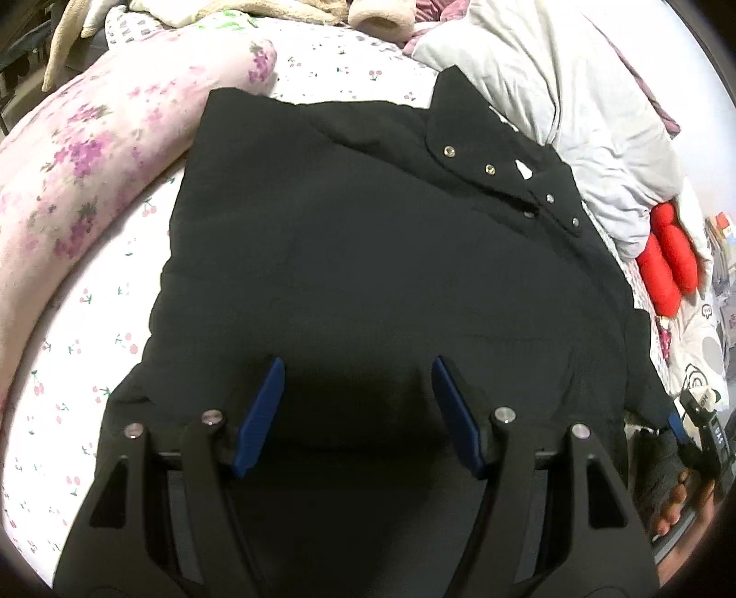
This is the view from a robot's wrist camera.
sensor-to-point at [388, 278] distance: 17.0 centimeters.
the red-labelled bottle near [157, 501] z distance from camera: Not found.
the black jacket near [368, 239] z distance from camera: 17.4 centimeters.
